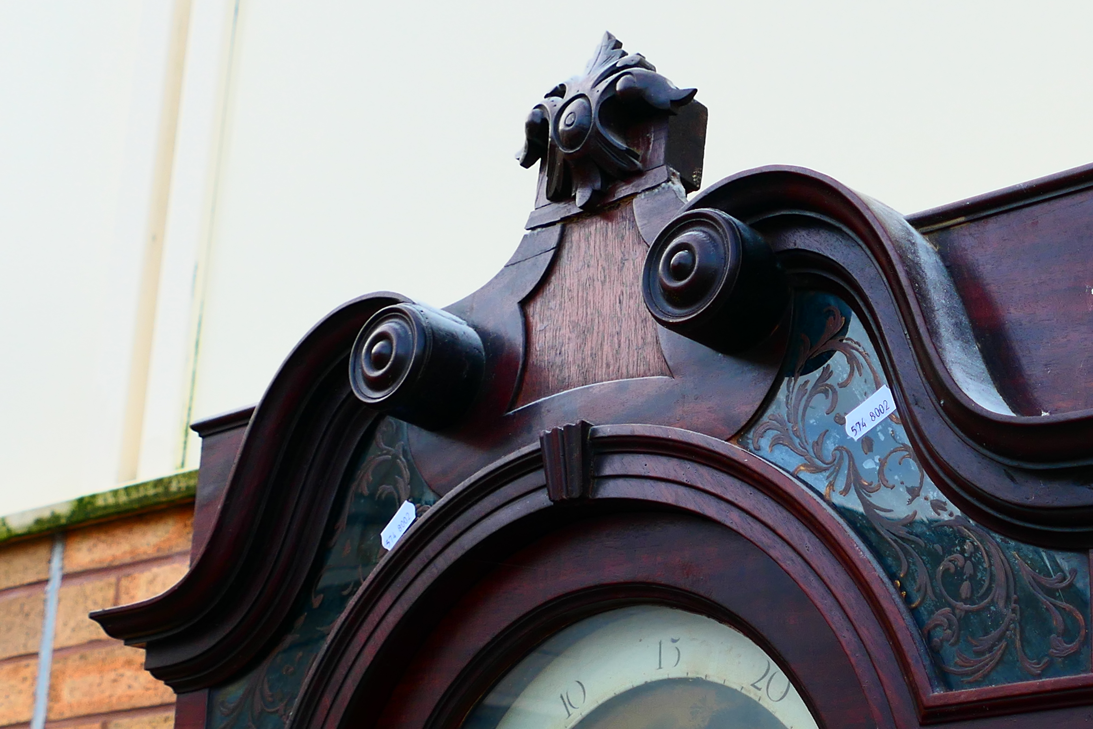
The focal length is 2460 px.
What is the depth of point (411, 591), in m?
1.576
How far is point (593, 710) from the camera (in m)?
1.540
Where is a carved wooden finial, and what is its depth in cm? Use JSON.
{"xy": [613, 130], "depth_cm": 158.0}
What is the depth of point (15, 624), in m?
3.021
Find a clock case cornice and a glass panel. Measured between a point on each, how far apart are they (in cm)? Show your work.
Clock case cornice: at (964, 453), depth: about 135.1 cm
Glass panel: at (912, 518), depth: about 137.8 cm
Offset in the image plane: about 4.5 cm
Depth offset = 137.8 - 135.1 = 2.7 cm
Total distance = sqrt(offset in the image plane^2 + depth offset^2) = sqrt(4.5^2 + 2.7^2) = 5.2 cm
